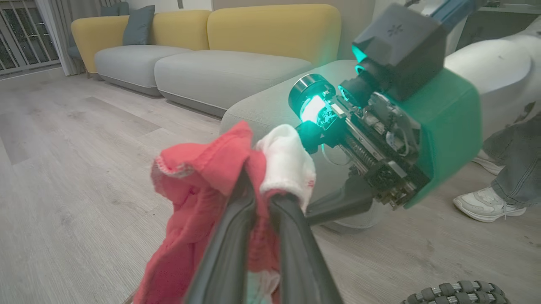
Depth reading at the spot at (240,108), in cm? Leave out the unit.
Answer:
71.0
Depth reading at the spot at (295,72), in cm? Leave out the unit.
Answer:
119.9
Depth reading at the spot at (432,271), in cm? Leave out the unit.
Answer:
58.6
